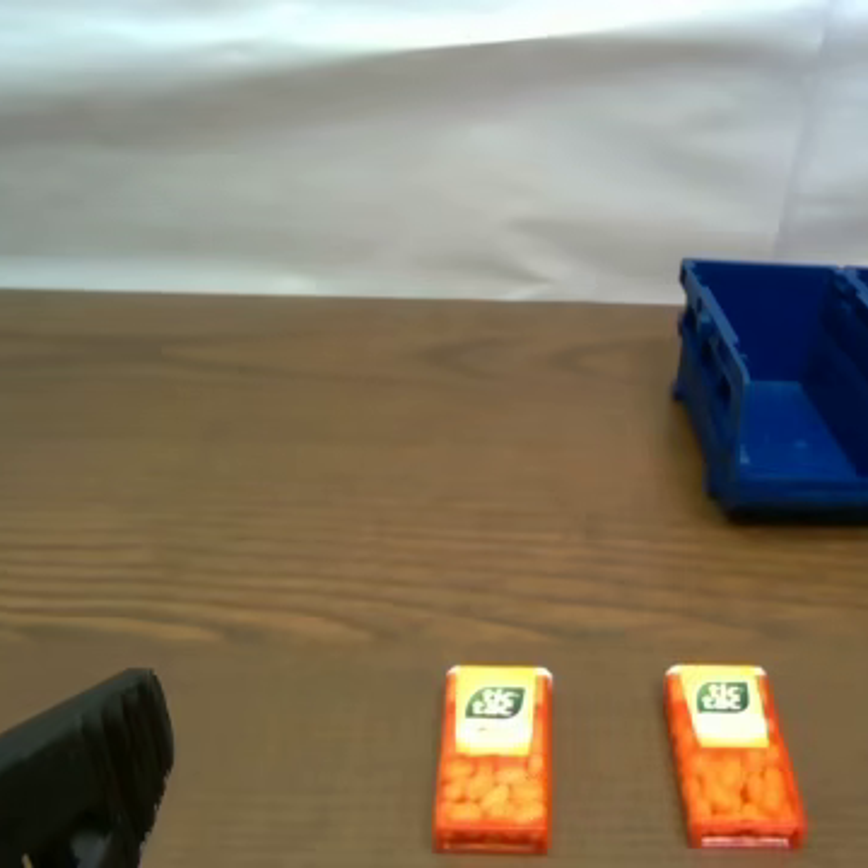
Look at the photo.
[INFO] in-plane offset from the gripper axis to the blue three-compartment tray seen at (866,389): 16 cm right and 9 cm down
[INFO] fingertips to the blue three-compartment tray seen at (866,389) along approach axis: 32 cm
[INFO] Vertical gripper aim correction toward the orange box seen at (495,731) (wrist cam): Down
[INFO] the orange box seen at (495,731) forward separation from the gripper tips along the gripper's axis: 12 cm
